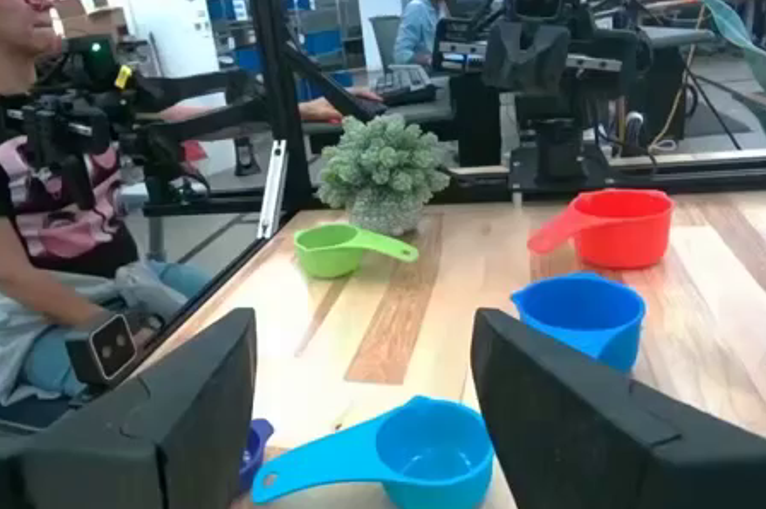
On screen, must the white potted plant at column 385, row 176 move down or up to reach the blue measuring cup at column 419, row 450?
down
Is the white potted plant narrower than a width of 27 centimeters?
yes
The white potted plant stays put while the blue measuring cup is moved to it. Is that move closer to the camera or farther from the camera?
farther
